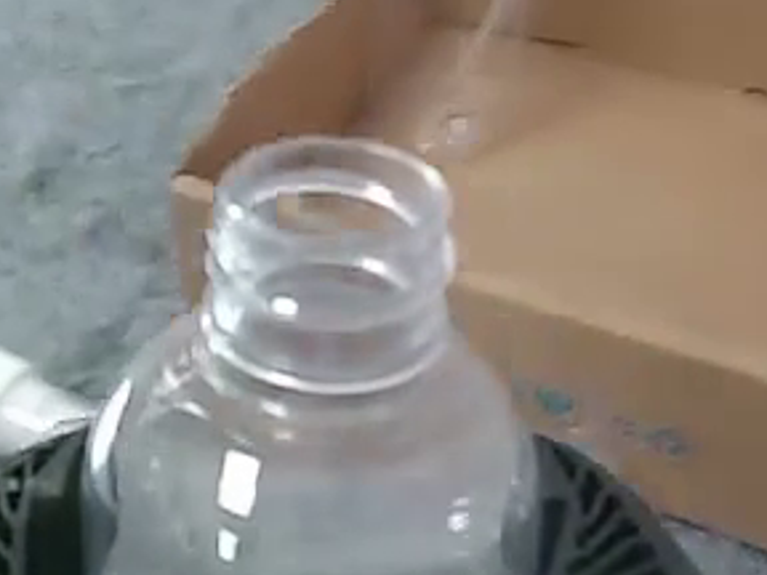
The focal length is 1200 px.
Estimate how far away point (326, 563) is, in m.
0.116
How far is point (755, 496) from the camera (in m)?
0.259
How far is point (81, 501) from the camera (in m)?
0.121
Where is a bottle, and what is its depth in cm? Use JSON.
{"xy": [312, 507], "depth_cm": 11.7}
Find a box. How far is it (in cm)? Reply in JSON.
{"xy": [715, 195], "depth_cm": 36.8}
